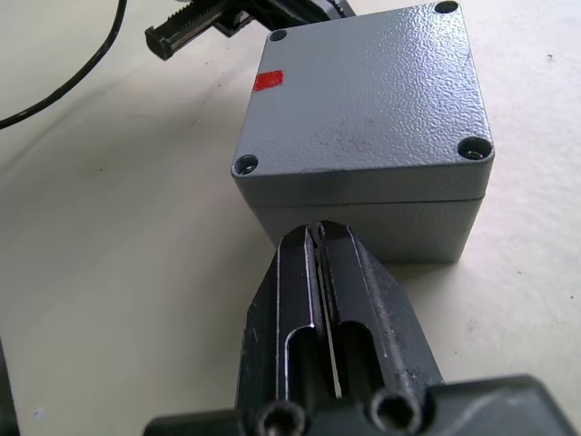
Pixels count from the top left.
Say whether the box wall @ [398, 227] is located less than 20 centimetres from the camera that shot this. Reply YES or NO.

YES

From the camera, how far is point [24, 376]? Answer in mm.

Roughly 146 millimetres from the viewpoint.

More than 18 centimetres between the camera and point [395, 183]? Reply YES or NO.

NO

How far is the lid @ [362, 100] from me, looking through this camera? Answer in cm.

That's 10.0 centimetres.

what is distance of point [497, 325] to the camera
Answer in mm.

Depth: 110 millimetres.

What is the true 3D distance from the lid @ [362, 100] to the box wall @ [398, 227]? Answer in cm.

That's roughly 3.8 centimetres.

